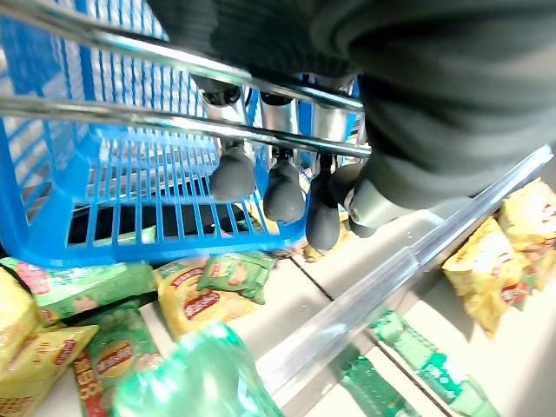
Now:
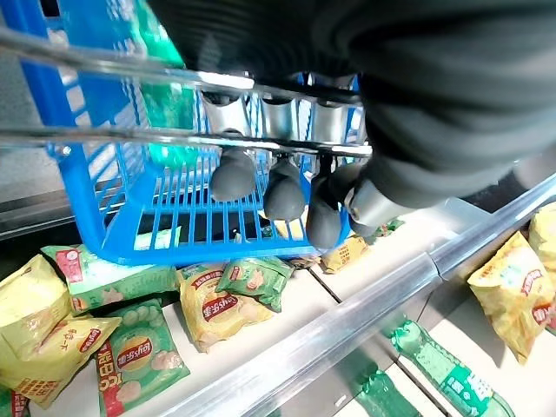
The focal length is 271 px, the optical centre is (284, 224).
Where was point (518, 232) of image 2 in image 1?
[489, 218]
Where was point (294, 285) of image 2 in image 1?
[277, 275]
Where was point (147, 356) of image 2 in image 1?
[128, 360]
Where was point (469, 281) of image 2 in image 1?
[444, 266]
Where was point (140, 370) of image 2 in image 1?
[122, 375]
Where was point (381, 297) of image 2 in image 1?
[366, 295]
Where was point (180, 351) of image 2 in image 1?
[162, 352]
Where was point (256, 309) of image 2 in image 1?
[240, 304]
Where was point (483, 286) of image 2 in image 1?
[457, 270]
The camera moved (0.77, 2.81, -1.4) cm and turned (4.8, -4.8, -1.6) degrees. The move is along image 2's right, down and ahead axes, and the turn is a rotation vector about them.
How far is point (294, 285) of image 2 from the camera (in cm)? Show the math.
Same point in image 1: (277, 275)
Lens distortion: small
Corrected for the turn = (277, 275) rotated by (-4.8, 4.8, 1.6) degrees = (298, 299)
Disparity in y = 299 - 285 = 14 px
Pixels from centre = 299 - 224 = 75 px
Depth = (focal length * move down - pixels from centre * move ahead) / disparity = (271 * 2.81 - 75 * (-1.4)) / 14 = (761.51 - (-105)) / 14 = 866.51 / 14 = 61.9 cm
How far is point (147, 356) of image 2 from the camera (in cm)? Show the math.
Same point in image 1: (128, 360)
Lens distortion: small
Corrected for the turn = (128, 360) rotated by (-4.8, 4.8, 1.6) degrees = (147, 379)
Disparity in y = 379 - 356 = 23 px
Pixels from centre = 379 - 224 = 155 px
Depth = (focal length * move down - pixels from centre * move ahead) / disparity = (271 * 2.81 - 155 * (-1.4)) / 23 = (761.51 - (-217)) / 23 = 978.51 / 23 = 42.5 cm
